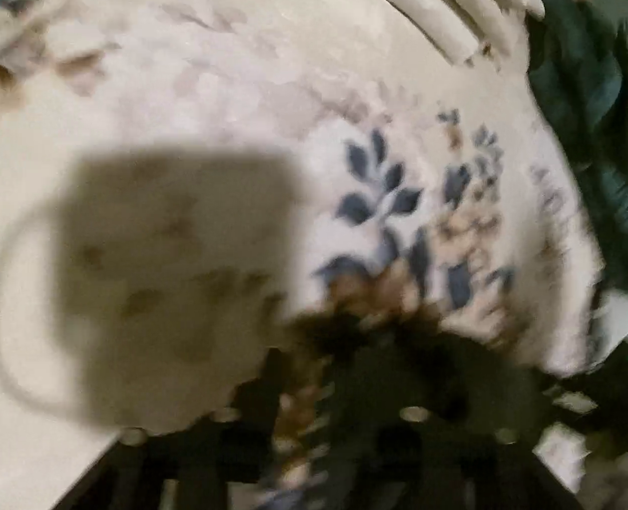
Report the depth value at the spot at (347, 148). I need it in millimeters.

181 mm

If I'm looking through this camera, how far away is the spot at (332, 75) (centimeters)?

17.9 cm

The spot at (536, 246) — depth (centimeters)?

33.8 cm

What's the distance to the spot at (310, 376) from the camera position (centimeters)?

15.9 cm

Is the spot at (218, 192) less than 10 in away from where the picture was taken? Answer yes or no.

yes

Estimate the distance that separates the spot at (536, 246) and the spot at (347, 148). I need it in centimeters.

33.1 cm

